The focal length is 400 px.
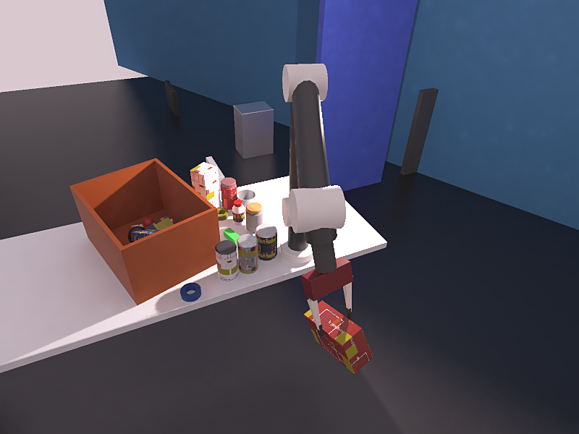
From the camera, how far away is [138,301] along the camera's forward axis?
117.2cm

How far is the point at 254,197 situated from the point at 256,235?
257mm

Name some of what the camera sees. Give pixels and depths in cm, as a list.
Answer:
- can (226, 260): 120.8 cm
- box (207, 183): 143.7 cm

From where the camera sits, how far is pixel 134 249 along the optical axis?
1071mm

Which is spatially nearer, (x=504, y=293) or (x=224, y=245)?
(x=224, y=245)

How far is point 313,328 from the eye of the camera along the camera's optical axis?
1024 millimetres

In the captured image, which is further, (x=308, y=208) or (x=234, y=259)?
(x=234, y=259)

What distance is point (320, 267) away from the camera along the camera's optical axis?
35.20 inches

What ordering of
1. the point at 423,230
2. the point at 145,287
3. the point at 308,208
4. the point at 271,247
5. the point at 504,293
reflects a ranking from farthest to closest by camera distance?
the point at 423,230 > the point at 504,293 > the point at 271,247 > the point at 145,287 > the point at 308,208

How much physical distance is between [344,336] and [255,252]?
443mm

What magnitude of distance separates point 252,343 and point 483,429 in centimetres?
111.4

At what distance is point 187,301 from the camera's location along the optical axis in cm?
119.4

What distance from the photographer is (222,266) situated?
1.227 metres

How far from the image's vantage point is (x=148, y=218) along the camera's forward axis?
1.412 meters

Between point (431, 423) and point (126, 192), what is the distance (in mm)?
1598

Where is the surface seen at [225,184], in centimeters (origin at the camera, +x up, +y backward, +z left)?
(12.2, -150.0, 24.2)

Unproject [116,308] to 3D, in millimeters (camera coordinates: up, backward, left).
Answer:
(-270, -1167, 510)

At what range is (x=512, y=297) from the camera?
7.691ft
